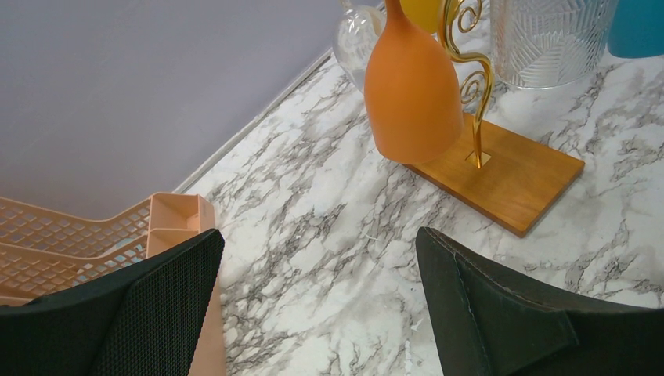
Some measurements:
How far must I push the gripper forward so the fingertips line up with the marble located at column 323, row 207? No need to be exact.
Answer:
0.25 m
